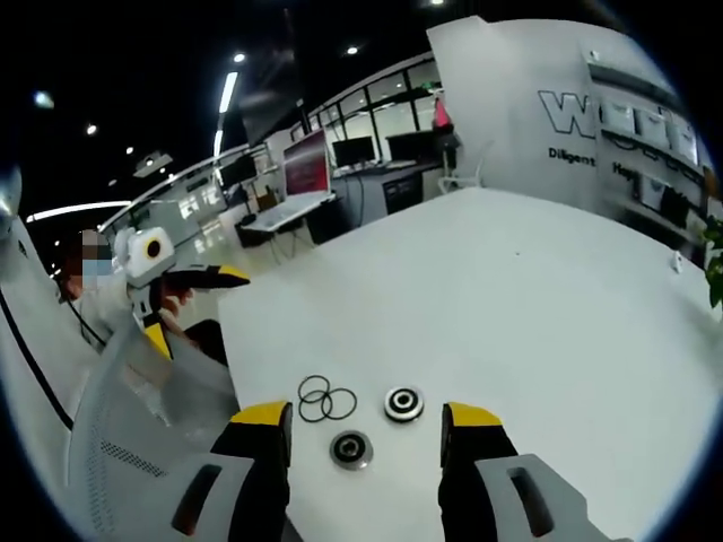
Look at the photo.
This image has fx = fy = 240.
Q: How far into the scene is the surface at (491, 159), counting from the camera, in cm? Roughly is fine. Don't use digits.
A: One hundred eighty centimetres
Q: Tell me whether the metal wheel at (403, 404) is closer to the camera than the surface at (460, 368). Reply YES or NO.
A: YES
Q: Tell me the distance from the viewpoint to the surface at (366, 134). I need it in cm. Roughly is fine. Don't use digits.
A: Three hundred sixty-six centimetres
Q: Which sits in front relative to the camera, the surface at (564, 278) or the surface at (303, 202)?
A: The surface at (564, 278)
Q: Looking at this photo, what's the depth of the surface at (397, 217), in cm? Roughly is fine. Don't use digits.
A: Seventy-nine centimetres
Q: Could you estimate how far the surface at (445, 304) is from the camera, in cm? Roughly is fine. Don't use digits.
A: Thirty-seven centimetres
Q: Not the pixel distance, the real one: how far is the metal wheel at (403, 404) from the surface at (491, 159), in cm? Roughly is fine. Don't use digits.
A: Two hundred thirty-seven centimetres
